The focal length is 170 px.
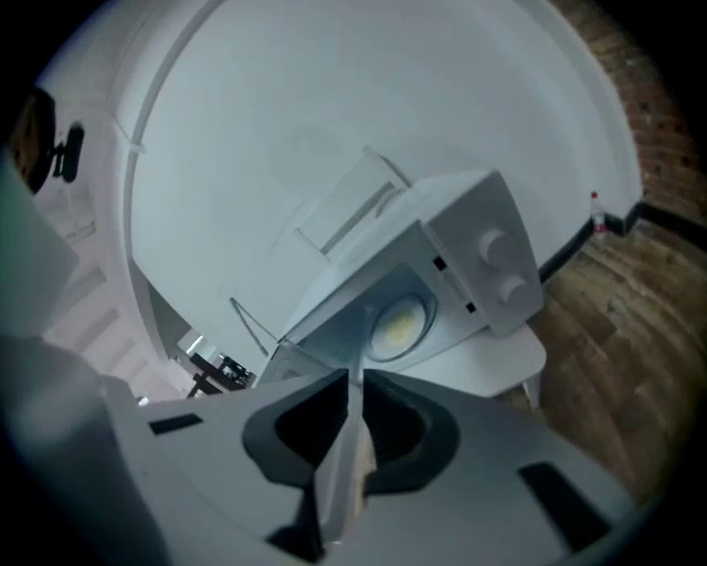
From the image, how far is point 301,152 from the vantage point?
0.42 metres

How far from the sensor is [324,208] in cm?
47.9

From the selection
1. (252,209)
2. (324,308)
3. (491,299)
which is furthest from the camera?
(252,209)

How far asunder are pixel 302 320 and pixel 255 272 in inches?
20.20

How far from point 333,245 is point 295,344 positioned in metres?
0.33

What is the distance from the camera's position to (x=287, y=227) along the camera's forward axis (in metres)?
0.54

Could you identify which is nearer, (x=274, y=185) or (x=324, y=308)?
(x=324, y=308)

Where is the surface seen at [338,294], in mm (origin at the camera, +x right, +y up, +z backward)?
(-23, -15, -242)

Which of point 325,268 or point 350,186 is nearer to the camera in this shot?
point 350,186

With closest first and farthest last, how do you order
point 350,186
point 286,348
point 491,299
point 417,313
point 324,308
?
point 491,299, point 324,308, point 286,348, point 417,313, point 350,186

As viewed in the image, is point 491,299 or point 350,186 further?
point 350,186

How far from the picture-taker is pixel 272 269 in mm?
638

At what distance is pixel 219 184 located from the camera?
483 millimetres

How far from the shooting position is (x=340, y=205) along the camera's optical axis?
0.47 m

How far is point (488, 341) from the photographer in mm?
232

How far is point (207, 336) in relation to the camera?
1.04 meters

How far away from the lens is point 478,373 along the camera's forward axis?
0.703 feet

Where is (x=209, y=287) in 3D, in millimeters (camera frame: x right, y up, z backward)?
(-813, -22, -762)

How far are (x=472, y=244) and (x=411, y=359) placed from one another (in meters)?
0.26

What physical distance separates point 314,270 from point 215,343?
116.6 centimetres

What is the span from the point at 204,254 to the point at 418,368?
3.236ft

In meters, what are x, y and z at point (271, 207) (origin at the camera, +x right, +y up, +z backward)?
(-0.289, 0.267, -0.515)

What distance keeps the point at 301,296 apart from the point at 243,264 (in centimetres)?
29.7
